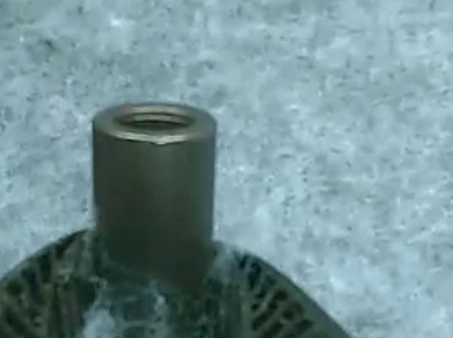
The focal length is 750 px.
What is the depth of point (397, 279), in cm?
15.0
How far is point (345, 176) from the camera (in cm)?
15.4
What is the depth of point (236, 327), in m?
0.109
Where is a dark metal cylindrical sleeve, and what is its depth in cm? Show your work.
Pixel: (153, 149)
Edges: (97, 230), (211, 230)
Size in the image = 211 - 97 = 114 px
Real size: about 1.7 cm
Distance from the camera = focal length * real size / size in the image = 750 * 1.7 / 114 = 11.2 cm
